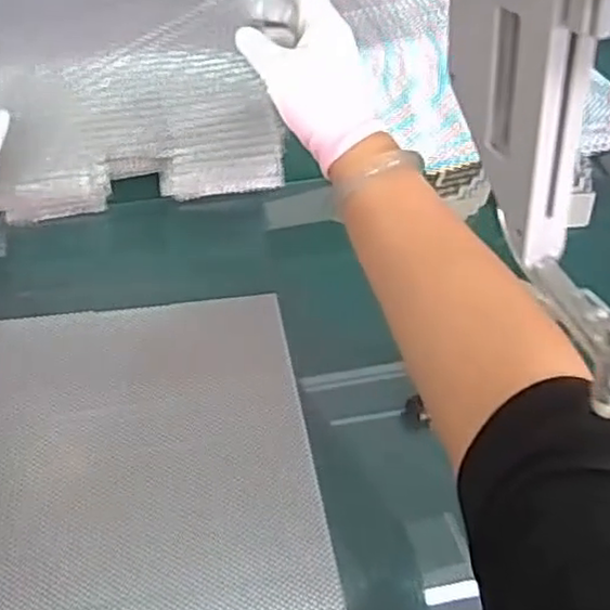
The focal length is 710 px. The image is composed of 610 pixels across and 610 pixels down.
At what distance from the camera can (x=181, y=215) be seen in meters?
0.762

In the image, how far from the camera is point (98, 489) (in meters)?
0.598

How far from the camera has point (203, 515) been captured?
1.961ft

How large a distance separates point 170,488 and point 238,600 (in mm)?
100

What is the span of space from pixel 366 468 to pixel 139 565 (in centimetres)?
24.6

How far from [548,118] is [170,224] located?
0.543m

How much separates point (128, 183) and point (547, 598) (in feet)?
1.799

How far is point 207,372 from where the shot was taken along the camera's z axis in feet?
2.171

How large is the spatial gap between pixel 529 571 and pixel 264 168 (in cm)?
41.3

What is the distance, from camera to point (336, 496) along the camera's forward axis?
745 mm

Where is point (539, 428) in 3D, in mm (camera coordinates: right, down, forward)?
(113, 57, 386)

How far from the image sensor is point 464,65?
0.992 ft

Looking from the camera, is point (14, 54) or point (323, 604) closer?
point (323, 604)

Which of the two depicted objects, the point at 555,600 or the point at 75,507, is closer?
the point at 555,600

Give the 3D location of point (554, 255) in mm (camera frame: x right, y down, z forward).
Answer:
(107, -25, 326)

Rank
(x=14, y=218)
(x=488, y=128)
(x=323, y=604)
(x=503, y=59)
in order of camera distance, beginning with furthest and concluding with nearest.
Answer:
(x=14, y=218) > (x=323, y=604) > (x=488, y=128) > (x=503, y=59)

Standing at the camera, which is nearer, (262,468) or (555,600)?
(555,600)

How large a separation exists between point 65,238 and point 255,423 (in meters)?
0.294

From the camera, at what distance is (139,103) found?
2.125 ft

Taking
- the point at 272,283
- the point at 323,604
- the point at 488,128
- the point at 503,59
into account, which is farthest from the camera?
the point at 272,283

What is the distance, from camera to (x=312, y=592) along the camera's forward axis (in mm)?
569

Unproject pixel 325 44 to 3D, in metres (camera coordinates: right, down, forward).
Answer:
(0.014, -0.190, 0.497)

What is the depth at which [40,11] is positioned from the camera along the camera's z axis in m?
0.675
